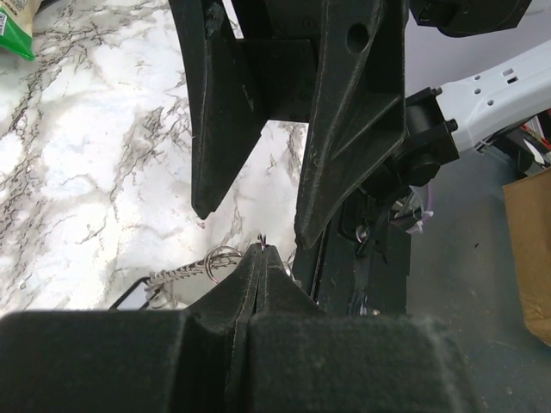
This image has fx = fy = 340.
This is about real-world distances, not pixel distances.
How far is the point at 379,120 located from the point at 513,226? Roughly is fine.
54 cm.
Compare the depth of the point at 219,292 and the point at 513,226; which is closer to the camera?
The point at 219,292.
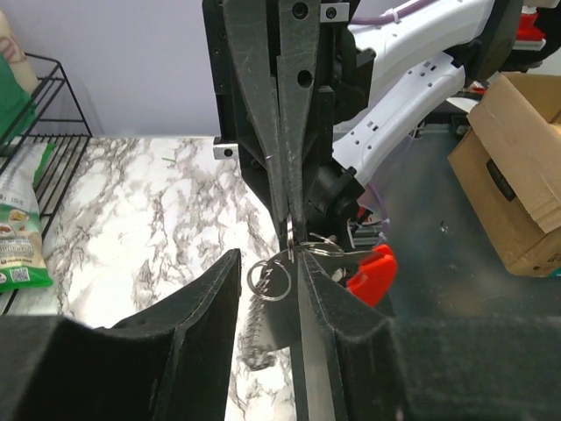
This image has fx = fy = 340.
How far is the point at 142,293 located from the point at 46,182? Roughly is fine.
30 cm.
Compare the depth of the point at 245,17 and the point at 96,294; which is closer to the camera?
The point at 245,17.
